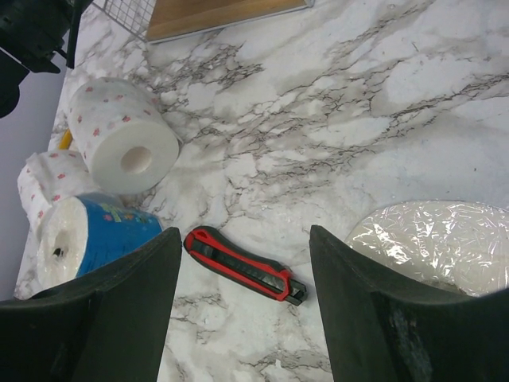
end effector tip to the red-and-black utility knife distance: 15.8 cm
